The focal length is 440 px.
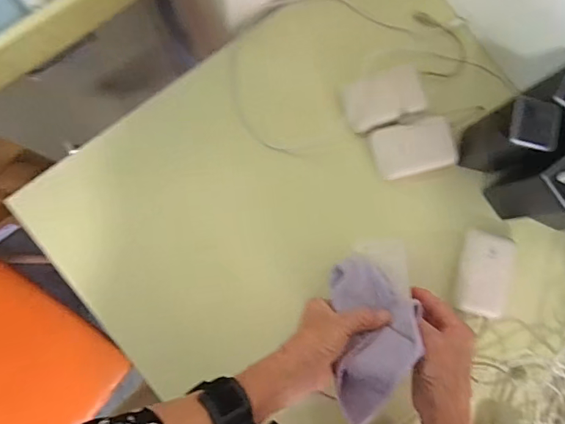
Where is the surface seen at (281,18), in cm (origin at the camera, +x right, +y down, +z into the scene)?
(-0.1, -24.5, 55.5)

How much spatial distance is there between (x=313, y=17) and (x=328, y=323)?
0.375 metres

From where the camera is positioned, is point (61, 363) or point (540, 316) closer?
point (540, 316)

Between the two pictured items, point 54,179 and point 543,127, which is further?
point 54,179

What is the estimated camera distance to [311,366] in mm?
419

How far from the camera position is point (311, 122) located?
0.545 metres

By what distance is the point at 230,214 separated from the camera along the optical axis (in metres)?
0.556

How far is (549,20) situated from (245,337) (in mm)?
528

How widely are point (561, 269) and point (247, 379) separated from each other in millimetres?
431

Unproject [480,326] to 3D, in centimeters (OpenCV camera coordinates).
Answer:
(24.4, 14.1, 52.8)

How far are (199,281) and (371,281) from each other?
215mm

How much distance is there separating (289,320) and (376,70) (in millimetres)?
331

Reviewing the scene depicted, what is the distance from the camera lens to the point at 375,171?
21.52 inches

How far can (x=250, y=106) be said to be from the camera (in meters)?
0.550

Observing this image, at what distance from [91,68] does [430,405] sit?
2.406 ft

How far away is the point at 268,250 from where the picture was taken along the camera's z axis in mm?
554

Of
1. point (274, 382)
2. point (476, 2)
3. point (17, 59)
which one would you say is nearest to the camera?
point (274, 382)

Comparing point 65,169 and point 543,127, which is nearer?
point 543,127

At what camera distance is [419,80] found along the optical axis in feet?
1.802

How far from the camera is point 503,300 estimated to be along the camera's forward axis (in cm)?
52.7

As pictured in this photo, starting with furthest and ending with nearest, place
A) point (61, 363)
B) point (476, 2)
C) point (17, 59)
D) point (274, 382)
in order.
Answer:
point (61, 363) → point (476, 2) → point (17, 59) → point (274, 382)

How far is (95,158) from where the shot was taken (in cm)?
52.8

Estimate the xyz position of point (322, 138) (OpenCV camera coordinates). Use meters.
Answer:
(0.050, -0.092, 0.544)
